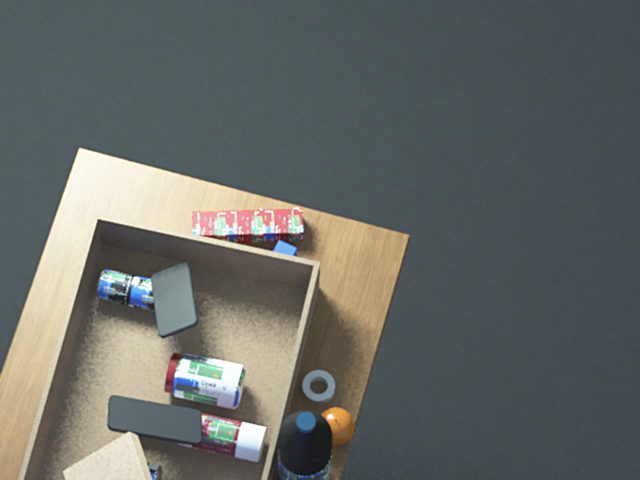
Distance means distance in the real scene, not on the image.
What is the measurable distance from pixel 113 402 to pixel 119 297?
0.222m

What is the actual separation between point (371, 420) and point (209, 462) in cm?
88.8

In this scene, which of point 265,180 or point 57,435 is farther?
point 265,180

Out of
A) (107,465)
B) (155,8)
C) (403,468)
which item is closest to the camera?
(107,465)

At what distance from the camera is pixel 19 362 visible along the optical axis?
4.340 meters

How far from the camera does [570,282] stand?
17.170ft

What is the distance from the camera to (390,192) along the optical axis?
5304 mm

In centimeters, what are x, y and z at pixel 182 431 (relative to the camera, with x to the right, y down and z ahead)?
(-23.0, 32.1, 420.1)

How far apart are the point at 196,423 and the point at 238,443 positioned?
3.10 inches

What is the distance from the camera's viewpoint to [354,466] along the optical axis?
507.5 centimetres

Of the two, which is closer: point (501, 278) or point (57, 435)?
point (57, 435)

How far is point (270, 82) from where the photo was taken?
5397 millimetres

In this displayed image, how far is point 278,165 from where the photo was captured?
5.323 meters

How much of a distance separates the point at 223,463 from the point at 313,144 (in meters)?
1.228

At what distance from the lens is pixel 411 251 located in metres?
5.254

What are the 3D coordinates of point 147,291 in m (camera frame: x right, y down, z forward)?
(-0.298, 0.089, 4.334)

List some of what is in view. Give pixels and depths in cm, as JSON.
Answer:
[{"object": "box", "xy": [250, 225], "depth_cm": 440.0}]

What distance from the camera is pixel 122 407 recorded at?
13.779 ft
